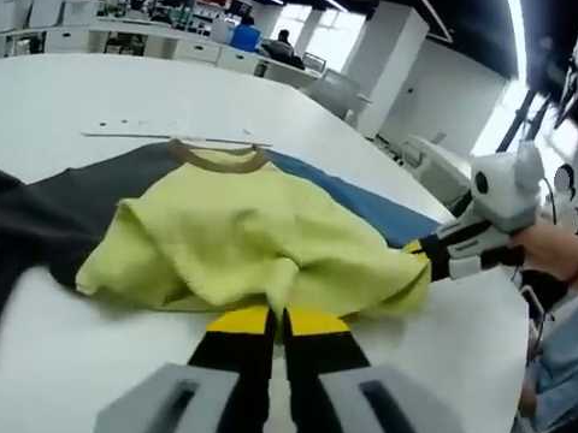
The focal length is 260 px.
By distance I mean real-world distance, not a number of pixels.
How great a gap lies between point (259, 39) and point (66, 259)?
2540 millimetres

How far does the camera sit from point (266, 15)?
5.162 metres

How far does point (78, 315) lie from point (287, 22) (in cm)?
695.7

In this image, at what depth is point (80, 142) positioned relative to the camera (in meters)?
0.216

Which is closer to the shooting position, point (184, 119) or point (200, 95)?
point (184, 119)

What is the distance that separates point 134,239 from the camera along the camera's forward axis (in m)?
0.135

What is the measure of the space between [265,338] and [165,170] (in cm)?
21.6

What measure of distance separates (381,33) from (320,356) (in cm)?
462.2

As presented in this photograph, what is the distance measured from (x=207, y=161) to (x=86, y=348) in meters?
0.236

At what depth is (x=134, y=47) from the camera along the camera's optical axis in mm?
2917

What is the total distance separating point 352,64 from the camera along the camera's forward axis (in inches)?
147.58

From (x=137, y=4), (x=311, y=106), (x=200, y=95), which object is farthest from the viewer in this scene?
(x=137, y=4)

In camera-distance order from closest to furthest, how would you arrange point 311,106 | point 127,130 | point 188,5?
point 127,130 → point 311,106 → point 188,5

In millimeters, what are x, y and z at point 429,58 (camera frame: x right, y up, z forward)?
(2767, 2968, 3636)

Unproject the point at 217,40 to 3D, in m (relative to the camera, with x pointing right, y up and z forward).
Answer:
(-0.721, 1.811, 2.083)

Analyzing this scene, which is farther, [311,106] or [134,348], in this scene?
[311,106]

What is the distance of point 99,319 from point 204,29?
19.116 ft

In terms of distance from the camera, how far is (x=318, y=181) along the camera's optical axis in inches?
14.06

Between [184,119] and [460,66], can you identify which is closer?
[184,119]

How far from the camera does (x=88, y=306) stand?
0.381 ft

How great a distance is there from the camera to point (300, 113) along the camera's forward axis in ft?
2.158

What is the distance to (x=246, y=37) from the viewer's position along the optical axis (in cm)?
194.6

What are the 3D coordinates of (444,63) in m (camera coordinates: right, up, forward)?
(2.987, 2.788, 3.444)
